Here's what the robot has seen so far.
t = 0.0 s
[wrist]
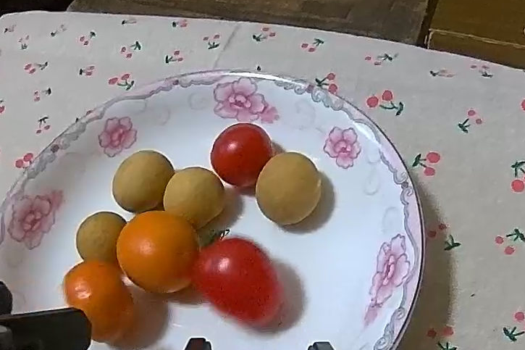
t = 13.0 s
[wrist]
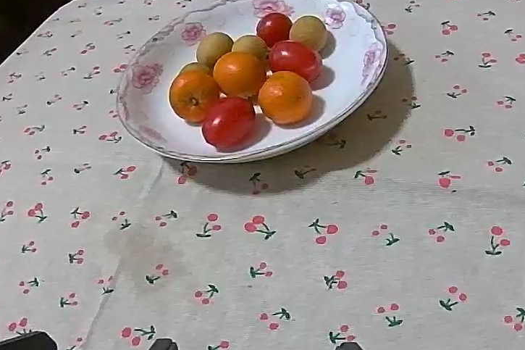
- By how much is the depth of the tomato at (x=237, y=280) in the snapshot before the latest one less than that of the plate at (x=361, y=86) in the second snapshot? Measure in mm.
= 130
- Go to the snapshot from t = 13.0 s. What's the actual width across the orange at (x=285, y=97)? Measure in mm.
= 34
